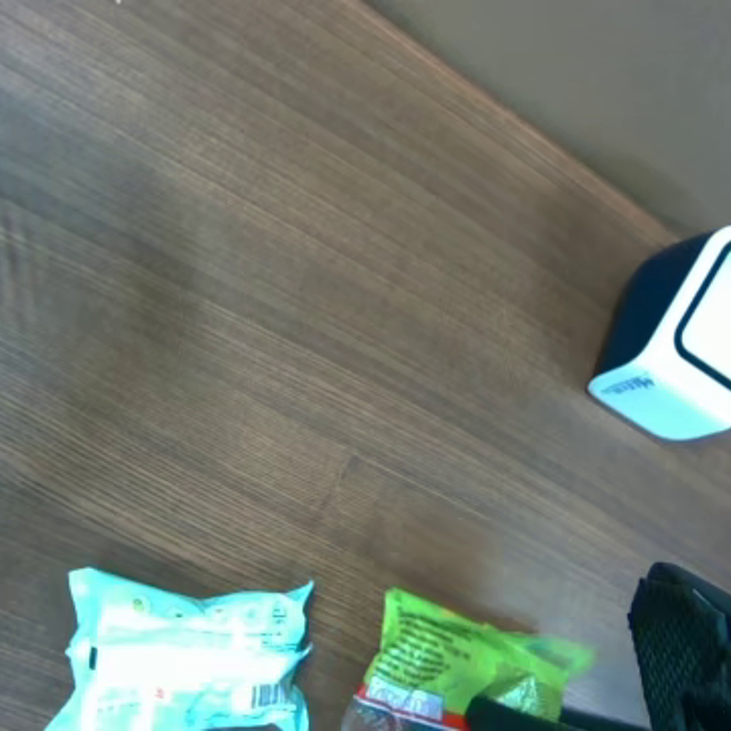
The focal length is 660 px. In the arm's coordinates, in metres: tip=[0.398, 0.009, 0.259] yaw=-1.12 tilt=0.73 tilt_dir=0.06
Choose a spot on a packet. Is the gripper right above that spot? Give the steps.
Packet: at (183, 660)
Spot straight below the gripper: (143, 530)
Offset right in the picture ≈ 0.019 m
Offset up in the picture ≈ -0.059 m
Picture right, in the arm's axes = (cos(yaw), sin(yaw)) = (cos(-1.12), sin(-1.12)) = (0.436, -0.900)
Picture up, in the arm's axes = (-sin(yaw), cos(yaw)) = (0.900, 0.436)
Move = offset right × picture right + offset up × picture up = 0.019 × (0.436, -0.900) + (-0.059) × (0.900, 0.436) = (-0.045, -0.043) m
New position = tip + move = (0.398, 0.009) + (-0.045, -0.043) = (0.353, -0.034) m
Length of the move = √((-0.045)² + (-0.043)²) = 0.062 m
Lined up (within 0.02 m)? 0.062 ≥ 0.02, so no
